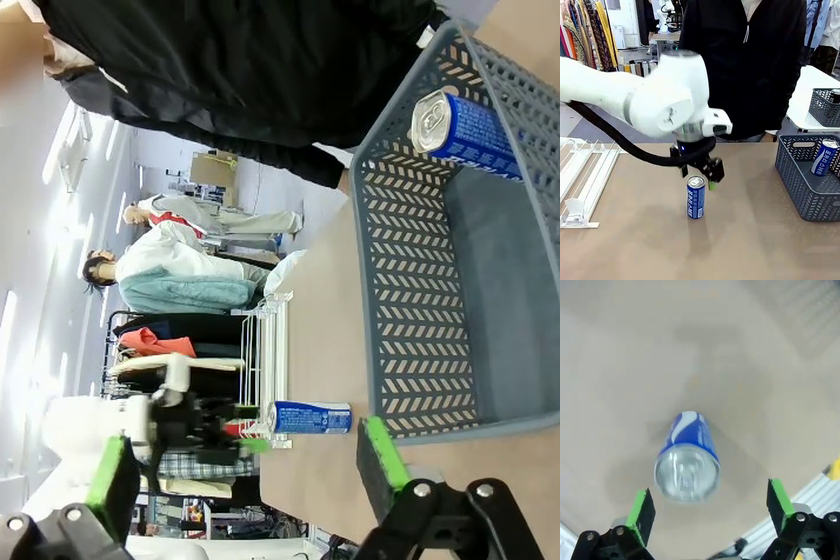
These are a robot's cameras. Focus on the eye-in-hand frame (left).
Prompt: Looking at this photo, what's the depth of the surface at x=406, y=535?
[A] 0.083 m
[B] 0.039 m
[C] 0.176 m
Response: [A]

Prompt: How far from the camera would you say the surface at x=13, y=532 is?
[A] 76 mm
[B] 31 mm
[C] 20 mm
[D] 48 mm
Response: [A]

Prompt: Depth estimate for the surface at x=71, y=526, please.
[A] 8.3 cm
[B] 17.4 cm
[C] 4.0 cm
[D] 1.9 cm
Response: [A]

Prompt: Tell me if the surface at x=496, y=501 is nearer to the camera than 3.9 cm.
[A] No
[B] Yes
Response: [A]

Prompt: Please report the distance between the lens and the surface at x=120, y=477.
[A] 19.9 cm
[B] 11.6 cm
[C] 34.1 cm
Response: [B]

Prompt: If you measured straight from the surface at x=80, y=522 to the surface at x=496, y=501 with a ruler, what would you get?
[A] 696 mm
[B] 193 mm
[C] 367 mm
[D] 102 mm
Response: [D]

